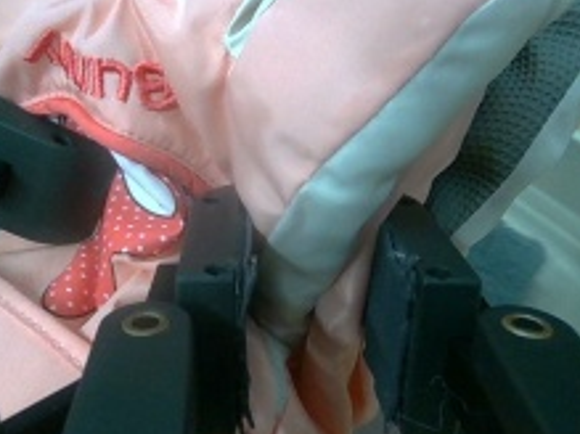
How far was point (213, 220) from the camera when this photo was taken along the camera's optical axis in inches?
3.29

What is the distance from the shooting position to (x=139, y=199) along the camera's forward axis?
9.7cm

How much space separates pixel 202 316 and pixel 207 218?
0.062 feet

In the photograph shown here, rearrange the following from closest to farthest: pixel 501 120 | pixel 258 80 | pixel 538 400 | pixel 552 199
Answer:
pixel 538 400 < pixel 258 80 < pixel 501 120 < pixel 552 199

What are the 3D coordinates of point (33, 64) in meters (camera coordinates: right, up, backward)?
(-0.045, 0.027, -0.097)

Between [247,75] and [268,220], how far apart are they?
0.83 inches

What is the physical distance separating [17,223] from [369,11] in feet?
0.205

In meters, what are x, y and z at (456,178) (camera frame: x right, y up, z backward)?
(0.033, 0.008, -0.119)

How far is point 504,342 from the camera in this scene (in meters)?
0.065

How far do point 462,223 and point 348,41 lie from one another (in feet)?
0.179

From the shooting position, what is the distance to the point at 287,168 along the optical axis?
80 mm

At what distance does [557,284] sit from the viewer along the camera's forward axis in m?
0.292

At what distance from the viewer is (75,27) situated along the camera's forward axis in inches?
3.79

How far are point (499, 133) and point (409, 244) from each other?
1.67 inches

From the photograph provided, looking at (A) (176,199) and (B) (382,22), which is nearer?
(B) (382,22)

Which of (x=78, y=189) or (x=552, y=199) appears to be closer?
(x=78, y=189)

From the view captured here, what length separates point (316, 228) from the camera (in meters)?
0.081

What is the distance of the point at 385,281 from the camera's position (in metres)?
0.084

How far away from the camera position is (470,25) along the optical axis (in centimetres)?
7.0

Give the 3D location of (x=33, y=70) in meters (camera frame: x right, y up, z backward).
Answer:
(-0.045, 0.026, -0.097)

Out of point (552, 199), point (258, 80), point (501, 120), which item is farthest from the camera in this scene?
point (552, 199)

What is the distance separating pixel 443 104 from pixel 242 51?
0.029m

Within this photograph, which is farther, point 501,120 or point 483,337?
point 501,120
